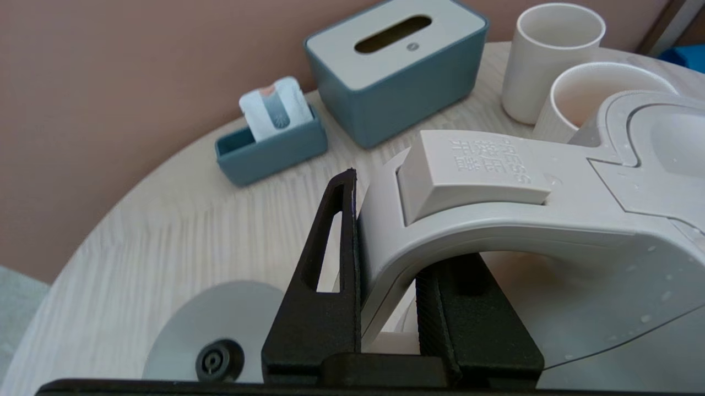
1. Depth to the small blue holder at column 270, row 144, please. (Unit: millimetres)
385 millimetres.
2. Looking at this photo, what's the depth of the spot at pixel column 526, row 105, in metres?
0.389 metres.
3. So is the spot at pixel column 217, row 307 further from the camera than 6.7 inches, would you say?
Yes.
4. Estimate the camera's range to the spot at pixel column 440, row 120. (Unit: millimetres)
437 millimetres.
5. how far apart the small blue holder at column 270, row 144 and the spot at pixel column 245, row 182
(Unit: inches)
2.3 inches.
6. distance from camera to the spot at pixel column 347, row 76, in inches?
14.2 inches.
